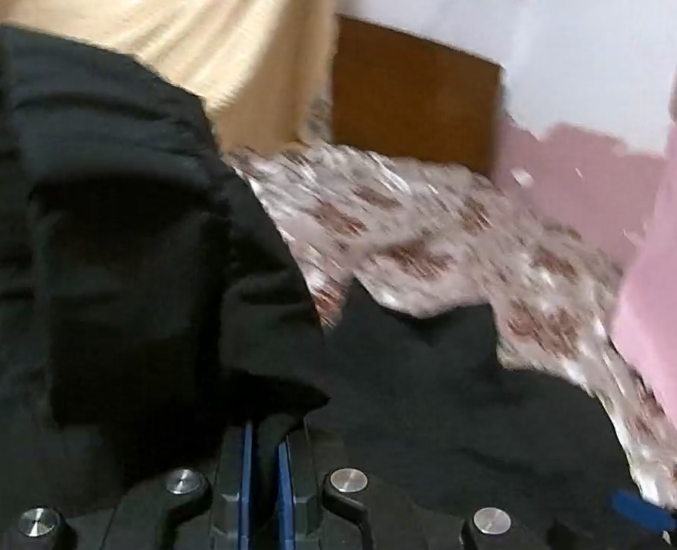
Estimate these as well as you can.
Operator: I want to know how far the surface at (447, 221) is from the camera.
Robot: roughly 1.09 m
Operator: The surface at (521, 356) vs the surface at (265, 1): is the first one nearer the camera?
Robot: yes
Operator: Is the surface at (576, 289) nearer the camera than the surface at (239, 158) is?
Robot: yes
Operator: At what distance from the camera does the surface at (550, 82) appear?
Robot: roughly 1.55 m
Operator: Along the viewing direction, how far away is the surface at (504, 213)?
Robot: roughly 1.29 m
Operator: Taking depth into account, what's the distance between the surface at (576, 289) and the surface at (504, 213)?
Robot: roughly 0.43 m
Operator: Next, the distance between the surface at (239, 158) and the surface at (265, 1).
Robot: roughly 0.51 m
